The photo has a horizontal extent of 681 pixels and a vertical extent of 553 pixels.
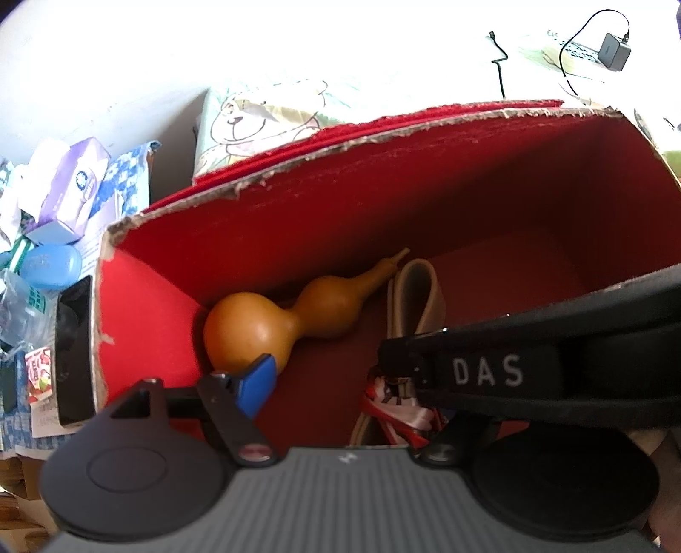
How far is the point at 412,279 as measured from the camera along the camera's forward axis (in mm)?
184

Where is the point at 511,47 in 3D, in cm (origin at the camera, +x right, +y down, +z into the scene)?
(27.7, -40.7, 38.2)

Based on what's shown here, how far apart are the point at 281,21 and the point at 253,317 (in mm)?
442

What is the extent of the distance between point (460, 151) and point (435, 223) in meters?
0.059

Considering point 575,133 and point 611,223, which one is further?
point 611,223

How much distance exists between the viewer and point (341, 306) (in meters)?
0.188

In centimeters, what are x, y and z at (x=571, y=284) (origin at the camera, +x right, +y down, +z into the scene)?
(17.4, 0.1, 20.8)

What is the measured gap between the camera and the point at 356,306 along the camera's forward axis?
19.3 cm

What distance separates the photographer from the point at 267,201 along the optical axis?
12.9cm

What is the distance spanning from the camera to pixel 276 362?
0.173 meters

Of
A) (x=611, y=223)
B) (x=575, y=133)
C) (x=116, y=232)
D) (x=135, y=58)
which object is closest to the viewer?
(x=116, y=232)

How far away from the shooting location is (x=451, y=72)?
34.7 cm

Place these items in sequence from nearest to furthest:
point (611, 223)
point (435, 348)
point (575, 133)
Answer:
point (435, 348) < point (575, 133) < point (611, 223)

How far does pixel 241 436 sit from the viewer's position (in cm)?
6.5

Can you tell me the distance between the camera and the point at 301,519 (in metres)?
0.043

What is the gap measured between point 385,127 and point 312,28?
416 millimetres

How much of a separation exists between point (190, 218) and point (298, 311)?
0.294ft

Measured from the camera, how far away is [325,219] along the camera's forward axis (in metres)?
0.154

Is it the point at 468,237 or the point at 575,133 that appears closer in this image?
the point at 575,133

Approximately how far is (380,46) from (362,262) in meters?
0.404

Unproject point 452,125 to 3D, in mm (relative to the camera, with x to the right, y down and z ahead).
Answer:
(43, -67, 118)

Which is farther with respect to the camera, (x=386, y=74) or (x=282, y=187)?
(x=386, y=74)

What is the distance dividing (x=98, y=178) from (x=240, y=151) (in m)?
0.251
